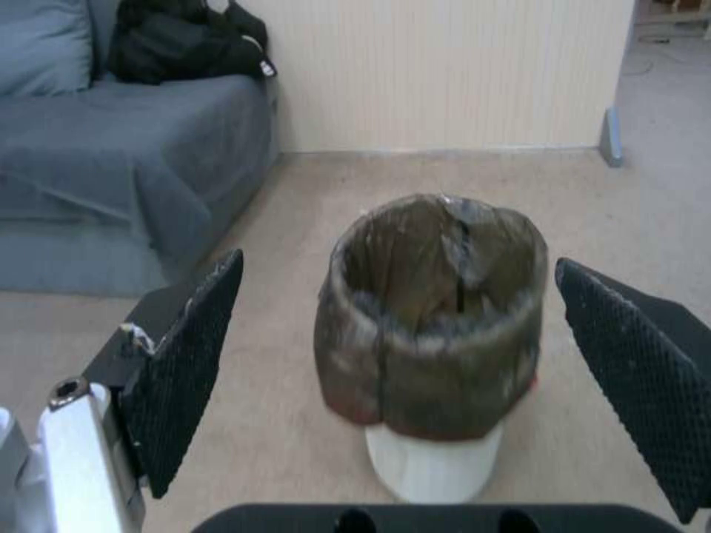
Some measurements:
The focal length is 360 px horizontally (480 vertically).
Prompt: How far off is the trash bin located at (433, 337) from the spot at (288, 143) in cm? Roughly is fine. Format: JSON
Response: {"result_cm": 125}

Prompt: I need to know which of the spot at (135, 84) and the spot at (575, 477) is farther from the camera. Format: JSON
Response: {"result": "spot at (135, 84)"}

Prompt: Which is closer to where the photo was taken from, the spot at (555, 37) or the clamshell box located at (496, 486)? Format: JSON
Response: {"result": null}

